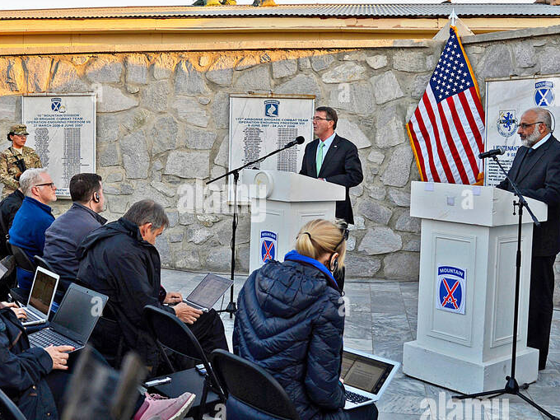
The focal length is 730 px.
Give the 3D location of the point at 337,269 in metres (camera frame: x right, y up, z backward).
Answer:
(0.26, -0.27, -3.34)

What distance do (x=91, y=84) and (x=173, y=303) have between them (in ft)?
17.8

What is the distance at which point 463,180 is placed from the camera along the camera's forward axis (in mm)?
8117

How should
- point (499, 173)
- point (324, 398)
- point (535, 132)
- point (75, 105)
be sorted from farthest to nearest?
1. point (75, 105)
2. point (499, 173)
3. point (535, 132)
4. point (324, 398)

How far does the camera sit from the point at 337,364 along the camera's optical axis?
280cm

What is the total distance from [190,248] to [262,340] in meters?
6.26

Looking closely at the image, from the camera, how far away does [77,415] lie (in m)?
0.85

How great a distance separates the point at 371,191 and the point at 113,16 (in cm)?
485

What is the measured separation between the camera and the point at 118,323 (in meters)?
3.90

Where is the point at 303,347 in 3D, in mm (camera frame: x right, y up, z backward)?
(89, -526, -2779)

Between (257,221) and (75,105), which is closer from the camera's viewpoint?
(257,221)

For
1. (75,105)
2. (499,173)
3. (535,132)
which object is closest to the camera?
(535,132)

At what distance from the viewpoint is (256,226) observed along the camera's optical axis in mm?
6507

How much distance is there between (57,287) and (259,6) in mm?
9081

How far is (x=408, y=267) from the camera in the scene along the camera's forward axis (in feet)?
28.6

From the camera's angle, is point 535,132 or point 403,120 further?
point 403,120

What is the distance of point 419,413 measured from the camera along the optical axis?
4.45 m

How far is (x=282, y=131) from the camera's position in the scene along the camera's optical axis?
876 cm

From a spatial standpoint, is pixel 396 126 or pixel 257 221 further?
pixel 396 126

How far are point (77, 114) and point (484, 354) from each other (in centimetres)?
624

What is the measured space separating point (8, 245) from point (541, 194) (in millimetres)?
4076

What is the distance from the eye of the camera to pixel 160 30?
9671mm

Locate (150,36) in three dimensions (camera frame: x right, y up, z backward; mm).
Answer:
(-1763, 2350, -9828)
